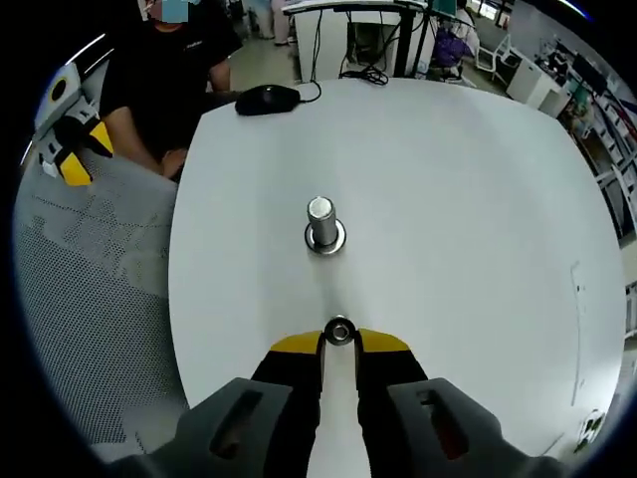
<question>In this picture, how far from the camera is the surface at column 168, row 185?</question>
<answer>It's about 23.6 centimetres away.</answer>
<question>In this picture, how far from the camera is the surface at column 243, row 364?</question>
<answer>It's about 16.3 centimetres away.</answer>
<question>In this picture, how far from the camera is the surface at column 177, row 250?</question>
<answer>It's about 20.8 centimetres away.</answer>
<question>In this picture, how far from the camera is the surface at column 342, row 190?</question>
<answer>It's about 22.2 centimetres away.</answer>
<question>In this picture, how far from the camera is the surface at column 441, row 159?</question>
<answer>It's about 23.4 centimetres away.</answer>
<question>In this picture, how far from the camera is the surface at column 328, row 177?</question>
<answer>It's about 22.8 centimetres away.</answer>
